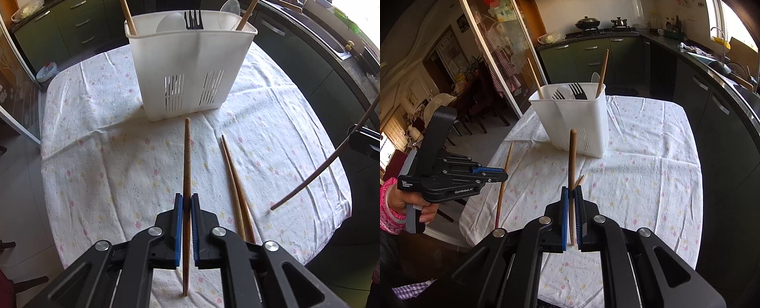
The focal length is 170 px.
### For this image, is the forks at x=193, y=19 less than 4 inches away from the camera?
No.

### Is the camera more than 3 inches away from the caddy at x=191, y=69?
Yes.

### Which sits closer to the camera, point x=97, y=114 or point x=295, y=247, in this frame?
point x=295, y=247

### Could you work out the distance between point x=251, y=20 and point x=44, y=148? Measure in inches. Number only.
34.7

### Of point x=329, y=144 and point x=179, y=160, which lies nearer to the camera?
point x=179, y=160

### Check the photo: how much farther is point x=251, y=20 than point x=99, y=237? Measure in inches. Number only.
14.4

